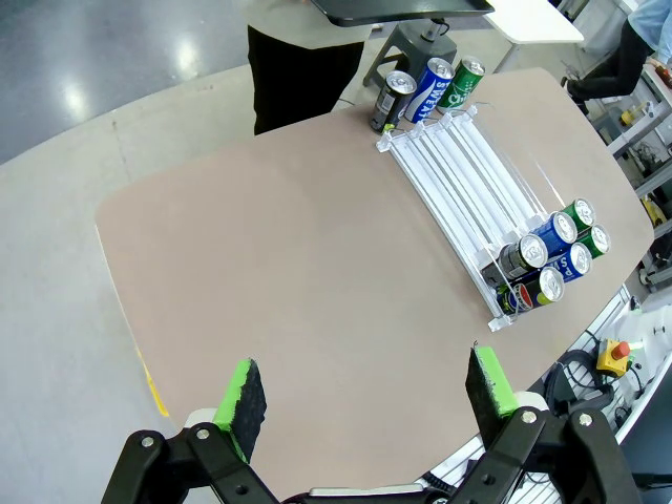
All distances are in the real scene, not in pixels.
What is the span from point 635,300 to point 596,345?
0.248m

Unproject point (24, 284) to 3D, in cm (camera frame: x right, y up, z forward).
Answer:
(-126.5, -11.1, 117.4)

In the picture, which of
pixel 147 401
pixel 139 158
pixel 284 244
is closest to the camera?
pixel 284 244

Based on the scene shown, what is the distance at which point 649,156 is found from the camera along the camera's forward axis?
2.123 meters

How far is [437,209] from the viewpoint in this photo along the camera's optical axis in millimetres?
626

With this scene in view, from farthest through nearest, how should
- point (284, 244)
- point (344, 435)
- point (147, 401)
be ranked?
point (147, 401), point (284, 244), point (344, 435)

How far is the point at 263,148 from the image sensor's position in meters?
0.601

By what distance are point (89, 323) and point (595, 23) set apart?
4.371 m

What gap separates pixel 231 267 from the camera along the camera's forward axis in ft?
1.739

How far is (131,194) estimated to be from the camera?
1.738ft

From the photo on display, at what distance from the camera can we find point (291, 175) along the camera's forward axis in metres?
0.596

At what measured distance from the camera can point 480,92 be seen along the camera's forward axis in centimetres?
77.2

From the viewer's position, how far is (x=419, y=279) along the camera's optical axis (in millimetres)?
586

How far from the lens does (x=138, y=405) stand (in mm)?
1159

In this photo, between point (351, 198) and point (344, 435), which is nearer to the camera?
point (344, 435)

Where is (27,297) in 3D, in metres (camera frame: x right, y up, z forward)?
(-1.236, -0.164, 1.163)

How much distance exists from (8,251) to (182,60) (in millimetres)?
1268

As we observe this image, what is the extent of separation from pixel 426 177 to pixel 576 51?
138.40 inches

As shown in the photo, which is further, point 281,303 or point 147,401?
point 147,401

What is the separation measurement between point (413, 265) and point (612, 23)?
145.46 inches

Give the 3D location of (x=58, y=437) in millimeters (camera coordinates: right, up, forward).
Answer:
(-1037, -675, 1031)

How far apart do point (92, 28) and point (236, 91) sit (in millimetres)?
1149

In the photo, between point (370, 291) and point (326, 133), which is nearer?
point (370, 291)
